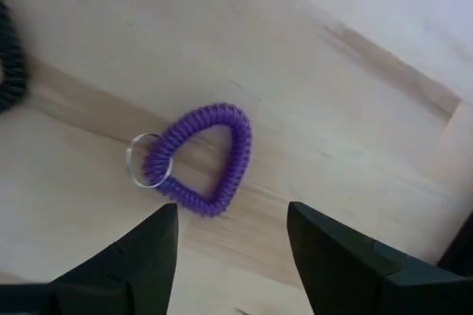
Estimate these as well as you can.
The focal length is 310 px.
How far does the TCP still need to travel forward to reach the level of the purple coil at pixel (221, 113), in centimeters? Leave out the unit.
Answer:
4.2
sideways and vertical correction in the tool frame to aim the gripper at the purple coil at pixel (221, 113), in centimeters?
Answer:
left by 0.6 / up by 3.0
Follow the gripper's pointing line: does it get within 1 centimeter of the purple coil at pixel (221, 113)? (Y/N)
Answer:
N
